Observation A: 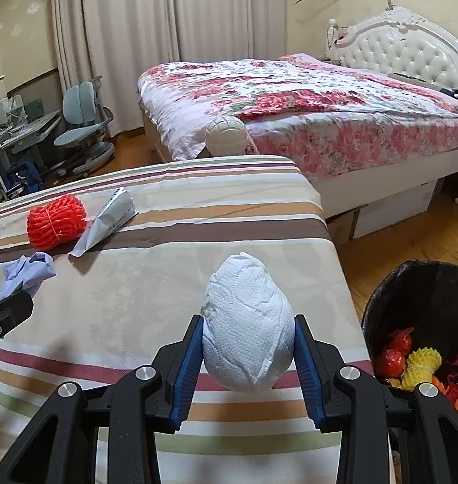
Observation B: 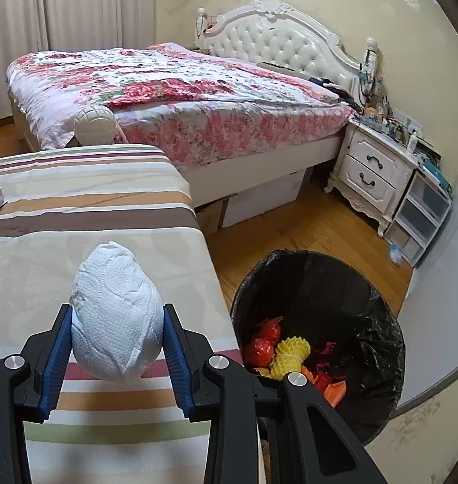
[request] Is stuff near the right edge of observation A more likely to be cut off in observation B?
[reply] No
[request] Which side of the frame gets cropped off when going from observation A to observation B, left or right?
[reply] Left
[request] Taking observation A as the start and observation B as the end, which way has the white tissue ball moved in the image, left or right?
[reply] Left
